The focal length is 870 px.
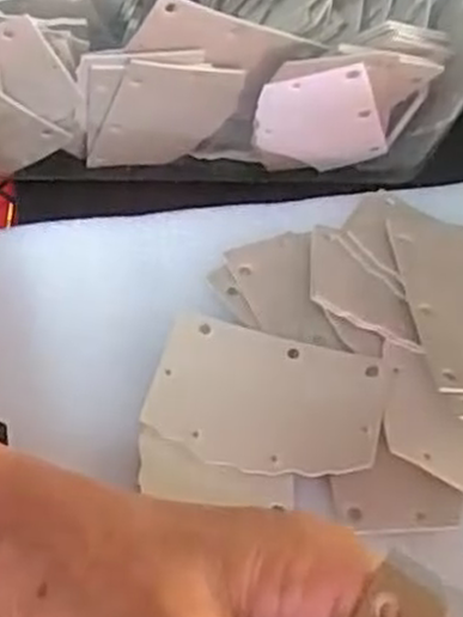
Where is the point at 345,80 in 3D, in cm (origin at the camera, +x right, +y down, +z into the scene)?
(4.8, -9.5, 35.9)

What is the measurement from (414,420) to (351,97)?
13.3 cm

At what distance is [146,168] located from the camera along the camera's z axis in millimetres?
423

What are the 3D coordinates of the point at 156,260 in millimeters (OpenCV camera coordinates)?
(-33, -22, 382)

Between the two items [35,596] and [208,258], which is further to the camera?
[208,258]

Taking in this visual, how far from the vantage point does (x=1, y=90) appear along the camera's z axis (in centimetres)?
35.2

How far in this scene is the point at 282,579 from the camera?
19.9cm

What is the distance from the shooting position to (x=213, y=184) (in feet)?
1.380

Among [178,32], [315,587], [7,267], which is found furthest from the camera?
[7,267]

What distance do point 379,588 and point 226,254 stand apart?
0.206 metres

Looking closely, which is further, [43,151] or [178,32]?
[43,151]

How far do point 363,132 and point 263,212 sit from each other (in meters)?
0.058

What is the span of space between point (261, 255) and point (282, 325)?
0.113 ft

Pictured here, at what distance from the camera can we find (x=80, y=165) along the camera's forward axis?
16.43 inches

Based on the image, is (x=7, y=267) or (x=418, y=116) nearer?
(x=7, y=267)

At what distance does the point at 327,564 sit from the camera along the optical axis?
0.200 meters

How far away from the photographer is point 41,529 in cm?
20.8

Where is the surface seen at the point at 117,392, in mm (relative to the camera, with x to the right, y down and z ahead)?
(-46, 33, 355)

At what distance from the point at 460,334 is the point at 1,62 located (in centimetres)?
21.2

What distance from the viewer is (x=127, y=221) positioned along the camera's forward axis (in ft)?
1.298

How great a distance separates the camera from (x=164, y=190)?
415mm

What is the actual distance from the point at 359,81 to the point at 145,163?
0.377 ft

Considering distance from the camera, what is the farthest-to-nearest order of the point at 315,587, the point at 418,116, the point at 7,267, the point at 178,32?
1. the point at 418,116
2. the point at 7,267
3. the point at 178,32
4. the point at 315,587
